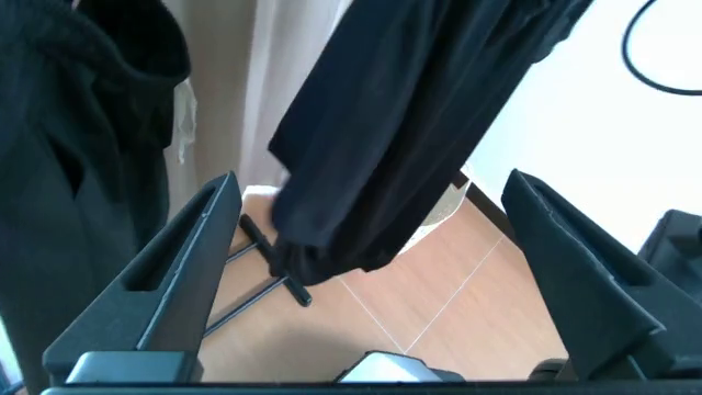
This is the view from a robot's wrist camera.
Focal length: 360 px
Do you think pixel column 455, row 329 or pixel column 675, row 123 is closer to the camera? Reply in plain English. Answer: That would be pixel column 675, row 123.
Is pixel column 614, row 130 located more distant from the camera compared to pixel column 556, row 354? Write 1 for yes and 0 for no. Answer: 0
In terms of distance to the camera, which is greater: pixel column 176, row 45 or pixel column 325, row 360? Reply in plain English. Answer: Pixel column 325, row 360 is deeper.
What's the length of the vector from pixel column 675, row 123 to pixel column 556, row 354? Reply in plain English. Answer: Around 36.3 inches, point to point.
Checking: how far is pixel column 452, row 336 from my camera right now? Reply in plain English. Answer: Depth: 52.1 inches.
